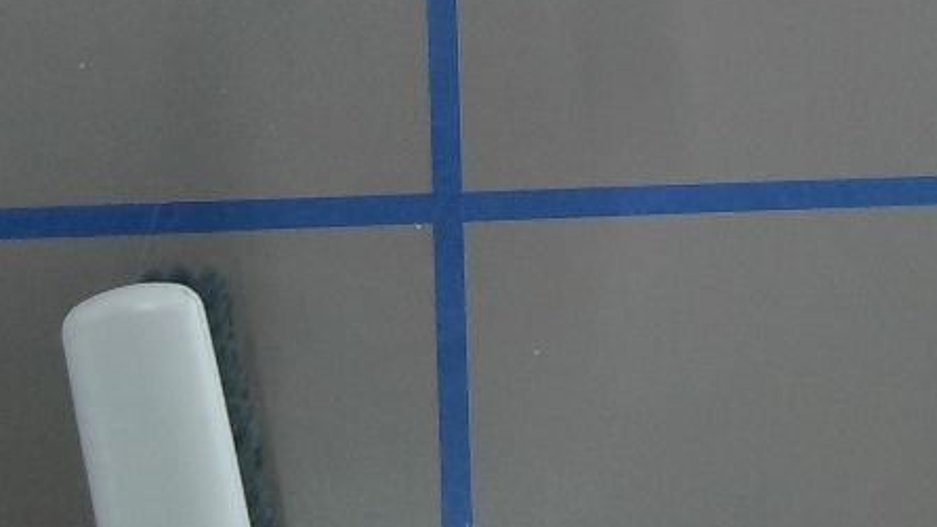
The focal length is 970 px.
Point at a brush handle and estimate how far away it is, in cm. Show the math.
Pixel: (167, 496)
Opposite edges: (94, 501), (238, 473)
Span in the image = sqrt((238 - 94)**2 + (501 - 473)**2) = 147 px
Real span ~ 3.7 cm
Depth = focal length * real span / span in the image = 970 * 3.7 / 147 = 24.4 cm
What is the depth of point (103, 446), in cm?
25.2
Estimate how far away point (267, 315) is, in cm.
30.9
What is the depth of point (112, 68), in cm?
30.7
